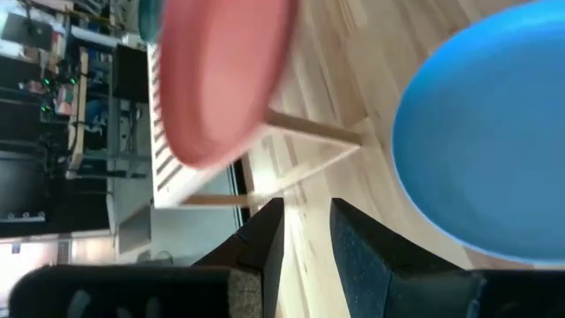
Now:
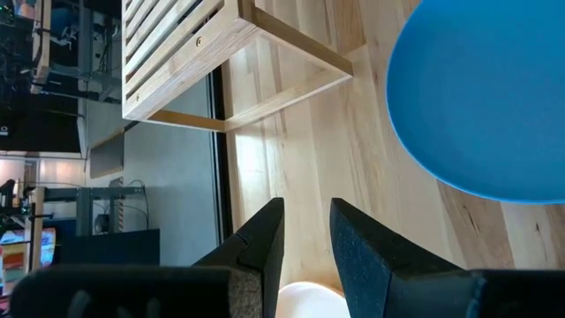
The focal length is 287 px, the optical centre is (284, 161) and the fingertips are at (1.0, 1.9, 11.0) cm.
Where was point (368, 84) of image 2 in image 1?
[376, 151]
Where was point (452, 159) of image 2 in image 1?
[469, 221]
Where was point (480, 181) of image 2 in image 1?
[496, 240]
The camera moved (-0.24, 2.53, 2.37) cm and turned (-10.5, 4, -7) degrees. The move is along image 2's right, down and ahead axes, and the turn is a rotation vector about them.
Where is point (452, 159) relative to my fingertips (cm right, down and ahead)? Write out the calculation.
Match in image 1: (469, 221)
Lens distortion: small
With the camera's turn undone = (469, 221) rotated by (10.5, -4, 7) degrees = (433, 186)
Shift in y = 186 - 159 = 27 px
Pixels from centre = 186 - 161 = 25 px
Depth = (focal length * move down - pixels from centre * move ahead) / shift = (287 * 2.53 - 25 * 2.37) / 27 = (726.11 - 59.25) / 27 = 666.86 / 27 = 24.7 cm
Right of the camera = (x - centre x) * depth / focal length = (452 - 284) * 24.7 / 287 = 14.5 cm
Down from the camera = (y - centre y) * depth / focal length = (159 - 161) * 24.7 / 287 = -0.2 cm
From the fingertips = (right, down, depth) - fingertips = (14.5, -0.2, 24.7) - (1.0, 1.9, 11.0) = (13.5, -2.1, 13.7) cm
If I closed now, would that point be between the fingertips? no
